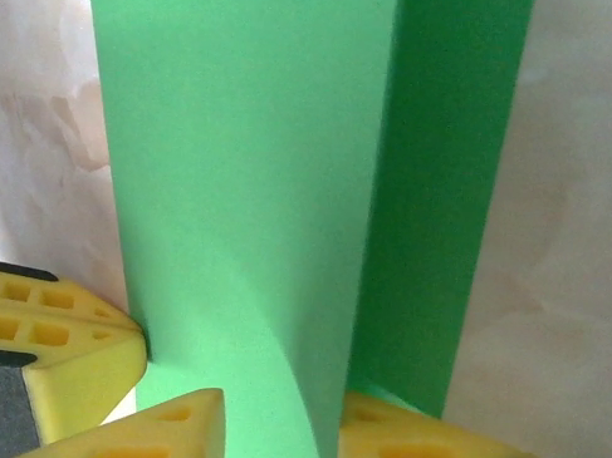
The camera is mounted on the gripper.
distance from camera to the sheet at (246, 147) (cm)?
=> 10.0cm.
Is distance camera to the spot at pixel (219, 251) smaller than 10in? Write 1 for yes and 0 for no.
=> 1
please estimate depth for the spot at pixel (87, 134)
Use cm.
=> Looks like 13.7cm.
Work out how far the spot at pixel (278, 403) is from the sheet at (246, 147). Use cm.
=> 6.2cm or so.
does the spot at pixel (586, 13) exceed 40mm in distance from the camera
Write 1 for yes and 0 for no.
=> 1
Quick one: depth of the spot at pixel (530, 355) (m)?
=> 0.082m, roughly.
